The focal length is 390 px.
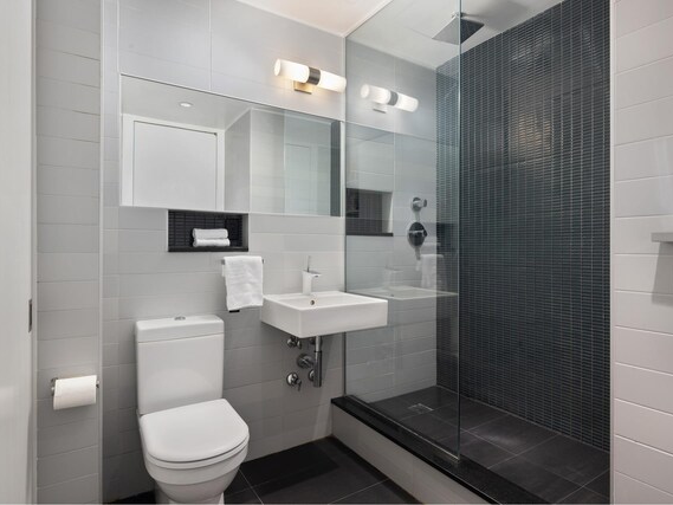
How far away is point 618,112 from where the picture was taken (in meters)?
1.25

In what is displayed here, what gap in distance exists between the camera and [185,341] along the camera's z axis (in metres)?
1.90

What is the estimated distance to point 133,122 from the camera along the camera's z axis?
200 cm

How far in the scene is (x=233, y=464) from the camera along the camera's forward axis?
154 centimetres

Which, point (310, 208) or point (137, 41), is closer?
point (137, 41)

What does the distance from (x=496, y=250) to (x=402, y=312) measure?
0.89 meters

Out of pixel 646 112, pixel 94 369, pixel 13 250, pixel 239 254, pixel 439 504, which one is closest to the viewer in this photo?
pixel 13 250

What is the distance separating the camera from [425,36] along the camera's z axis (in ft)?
7.13

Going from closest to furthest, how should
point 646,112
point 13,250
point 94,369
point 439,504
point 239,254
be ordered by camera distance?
point 13,250
point 646,112
point 94,369
point 439,504
point 239,254

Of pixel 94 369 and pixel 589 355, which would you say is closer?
pixel 94 369

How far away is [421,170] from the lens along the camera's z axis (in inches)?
86.3

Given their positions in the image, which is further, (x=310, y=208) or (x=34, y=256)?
(x=310, y=208)

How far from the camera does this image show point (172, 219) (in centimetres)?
205

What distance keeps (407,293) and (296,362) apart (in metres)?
0.81

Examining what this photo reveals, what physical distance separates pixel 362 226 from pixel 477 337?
117 cm

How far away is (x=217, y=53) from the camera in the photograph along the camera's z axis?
220cm

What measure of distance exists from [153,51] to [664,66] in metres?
2.16

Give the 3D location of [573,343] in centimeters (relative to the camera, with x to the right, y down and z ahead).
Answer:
(140, 54, 230)

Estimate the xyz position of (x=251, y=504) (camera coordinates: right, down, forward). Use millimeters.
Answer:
(-420, 1243, 1921)

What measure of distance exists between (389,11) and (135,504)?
3.04 metres

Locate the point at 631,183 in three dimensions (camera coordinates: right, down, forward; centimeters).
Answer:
(93, -22, 123)

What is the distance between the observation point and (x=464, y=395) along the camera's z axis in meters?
2.81

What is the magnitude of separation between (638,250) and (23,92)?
1731 millimetres
